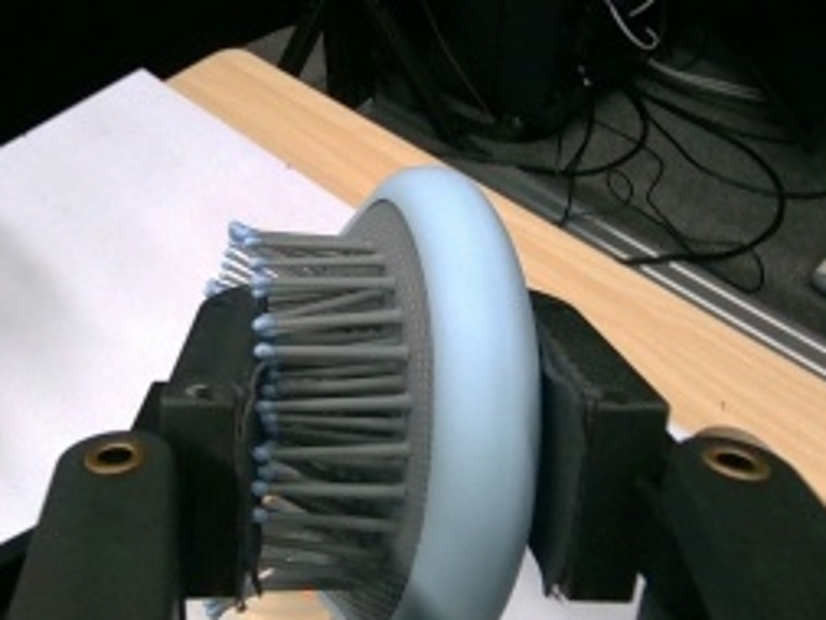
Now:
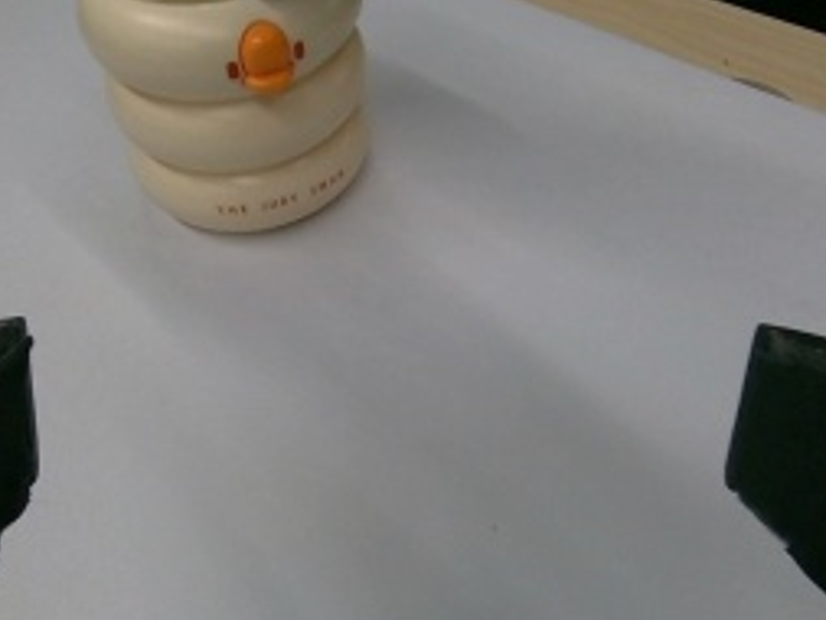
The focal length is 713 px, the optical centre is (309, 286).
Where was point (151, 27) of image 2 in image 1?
hidden
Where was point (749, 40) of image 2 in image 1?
[744, 376]
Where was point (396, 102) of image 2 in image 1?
hidden
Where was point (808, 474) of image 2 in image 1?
on the gripper
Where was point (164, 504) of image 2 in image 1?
out of view
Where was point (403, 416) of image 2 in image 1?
out of view
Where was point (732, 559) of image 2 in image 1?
out of view
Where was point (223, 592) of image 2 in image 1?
out of view
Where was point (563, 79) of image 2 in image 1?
hidden
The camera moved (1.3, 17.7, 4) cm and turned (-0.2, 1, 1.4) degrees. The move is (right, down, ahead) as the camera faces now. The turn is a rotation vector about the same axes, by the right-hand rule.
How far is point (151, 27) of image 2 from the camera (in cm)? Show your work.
Same point in image 1: hidden, so can't triangulate
Depth ≈ 22.4 cm
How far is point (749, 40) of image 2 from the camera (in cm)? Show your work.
Same point in image 1: (744, 376)
Lens distortion: small
Without the rotation = (744, 376) rotated by (0.2, -1, -1.4) degrees = (729, 362)
Disparity in y = 362 − 40 = 322 px
Pixels from centre = 362 − 286 = 76 px
Depth = (focal length × move down − pixels from centre × move ahead) ÷ disparity = (713 × 17.7 − 76 × 4) ÷ 322 = (12620.1 − 304) ÷ 322 = 12316.1 ÷ 322 = 38.2 cm
